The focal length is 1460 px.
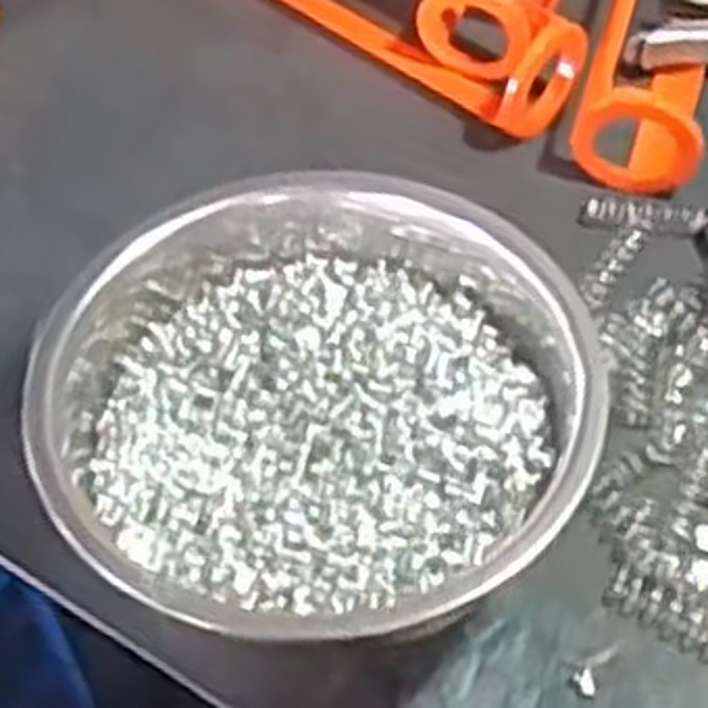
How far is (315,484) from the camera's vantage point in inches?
19.56

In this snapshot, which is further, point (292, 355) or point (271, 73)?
point (271, 73)

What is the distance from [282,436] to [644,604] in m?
0.137

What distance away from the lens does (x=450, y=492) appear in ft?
1.584

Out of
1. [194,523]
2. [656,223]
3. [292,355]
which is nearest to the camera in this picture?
[194,523]

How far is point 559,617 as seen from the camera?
1.642ft

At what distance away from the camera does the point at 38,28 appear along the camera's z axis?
27.24 inches

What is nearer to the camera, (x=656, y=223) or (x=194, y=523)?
(x=194, y=523)

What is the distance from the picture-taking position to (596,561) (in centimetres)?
51.1

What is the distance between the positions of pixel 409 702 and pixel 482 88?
302 mm

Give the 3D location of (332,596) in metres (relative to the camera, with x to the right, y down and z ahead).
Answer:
(-0.007, 0.076, 0.456)

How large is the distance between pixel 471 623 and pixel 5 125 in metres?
0.327

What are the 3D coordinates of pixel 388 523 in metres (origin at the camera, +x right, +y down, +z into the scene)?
(0.011, 0.056, 0.479)

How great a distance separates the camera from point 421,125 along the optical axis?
0.655 meters

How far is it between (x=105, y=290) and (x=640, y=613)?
0.703ft

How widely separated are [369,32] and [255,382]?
0.234m

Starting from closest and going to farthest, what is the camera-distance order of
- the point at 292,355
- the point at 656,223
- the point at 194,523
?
the point at 194,523 < the point at 292,355 < the point at 656,223

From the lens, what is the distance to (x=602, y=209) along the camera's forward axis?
614 mm

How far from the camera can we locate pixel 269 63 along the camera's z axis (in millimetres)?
669

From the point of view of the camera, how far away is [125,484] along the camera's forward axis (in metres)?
0.490

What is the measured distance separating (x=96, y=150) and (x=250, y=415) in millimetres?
193

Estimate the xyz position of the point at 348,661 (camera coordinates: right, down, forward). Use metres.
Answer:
(-0.002, 0.104, 0.493)

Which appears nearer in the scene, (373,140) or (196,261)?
(196,261)
